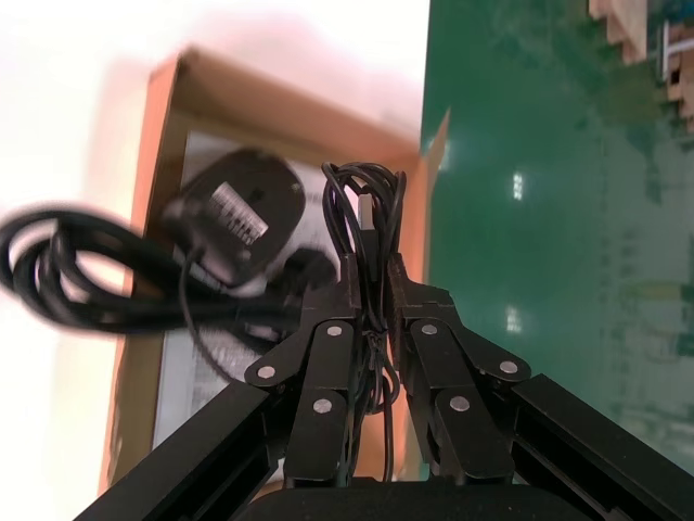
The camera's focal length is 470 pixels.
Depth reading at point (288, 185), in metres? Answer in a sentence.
I'd estimate 0.29 metres.
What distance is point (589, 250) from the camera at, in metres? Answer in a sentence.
I'd estimate 2.44 metres.
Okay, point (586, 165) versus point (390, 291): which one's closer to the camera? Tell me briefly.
Should be point (390, 291).
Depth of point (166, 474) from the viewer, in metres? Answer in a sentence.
The camera is 0.07 metres from point (166, 474).
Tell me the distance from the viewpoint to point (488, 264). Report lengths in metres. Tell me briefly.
1.81 metres or so.
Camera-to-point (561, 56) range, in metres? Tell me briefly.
Close to 2.41 metres.
